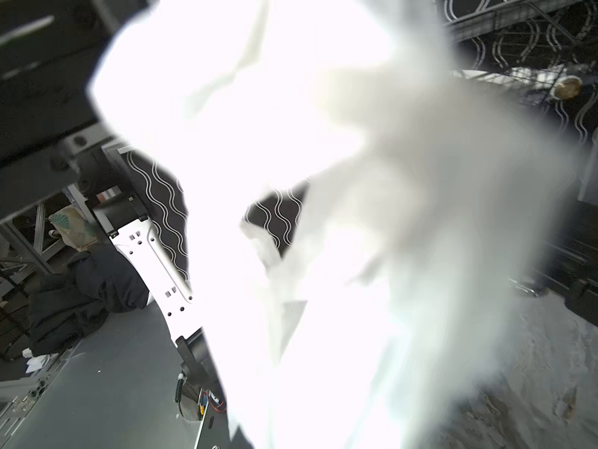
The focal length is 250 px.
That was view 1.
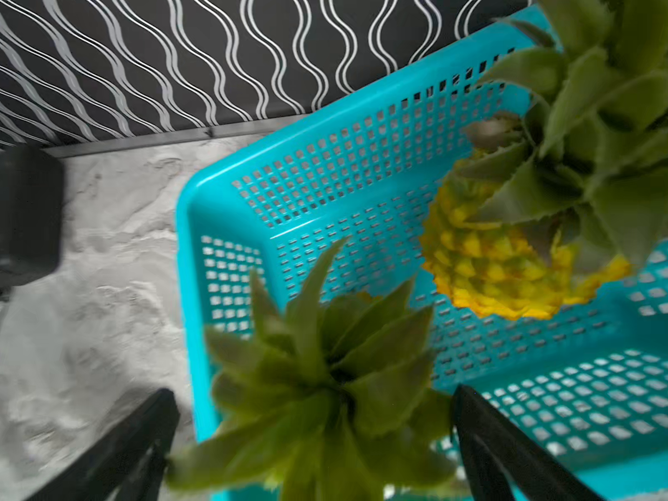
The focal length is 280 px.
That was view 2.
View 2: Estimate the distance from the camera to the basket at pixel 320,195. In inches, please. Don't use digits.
Twelve inches
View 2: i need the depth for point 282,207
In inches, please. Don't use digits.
Eleven inches
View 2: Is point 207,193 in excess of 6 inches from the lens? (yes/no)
Yes
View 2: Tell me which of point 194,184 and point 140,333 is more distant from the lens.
Point 140,333
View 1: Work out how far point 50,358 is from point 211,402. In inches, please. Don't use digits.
Twenty inches
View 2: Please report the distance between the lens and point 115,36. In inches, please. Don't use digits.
Twelve inches
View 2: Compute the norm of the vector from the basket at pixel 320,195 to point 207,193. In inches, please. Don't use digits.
Four inches
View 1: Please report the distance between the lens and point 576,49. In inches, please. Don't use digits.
Eighteen inches
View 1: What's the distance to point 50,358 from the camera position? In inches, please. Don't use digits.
Twenty-three inches
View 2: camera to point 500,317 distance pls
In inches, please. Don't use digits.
Ten inches
